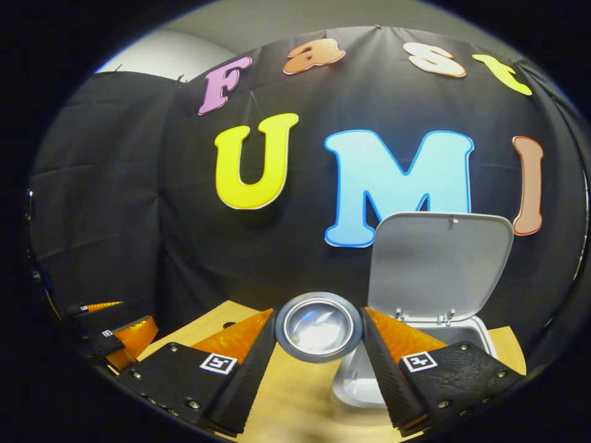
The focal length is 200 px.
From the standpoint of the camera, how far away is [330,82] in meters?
0.409

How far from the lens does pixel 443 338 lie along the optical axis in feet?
0.612

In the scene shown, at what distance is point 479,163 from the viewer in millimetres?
268

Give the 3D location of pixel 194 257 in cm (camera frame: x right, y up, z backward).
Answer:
(-38.3, -14.7, -65.8)

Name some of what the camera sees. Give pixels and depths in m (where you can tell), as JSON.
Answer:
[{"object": "bin", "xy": [470, 335]}, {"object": "can", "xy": [319, 326], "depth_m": 0.109}]

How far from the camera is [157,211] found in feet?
1.999

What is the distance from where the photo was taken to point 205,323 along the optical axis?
1.826 ft

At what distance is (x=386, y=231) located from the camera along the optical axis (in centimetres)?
20.4

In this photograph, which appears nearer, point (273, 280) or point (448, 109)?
point (448, 109)

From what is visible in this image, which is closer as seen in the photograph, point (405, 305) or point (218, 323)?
point (405, 305)

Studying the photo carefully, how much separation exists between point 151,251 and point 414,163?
2.906ft

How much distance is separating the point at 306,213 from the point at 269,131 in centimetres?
27.3

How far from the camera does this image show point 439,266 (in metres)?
0.183

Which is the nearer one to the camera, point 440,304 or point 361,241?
point 440,304

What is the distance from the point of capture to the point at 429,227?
0.179 m

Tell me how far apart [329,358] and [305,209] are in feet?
1.300

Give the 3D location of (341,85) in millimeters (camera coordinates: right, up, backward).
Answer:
(108, 418, -397)

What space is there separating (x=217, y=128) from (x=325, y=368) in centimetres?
87.6
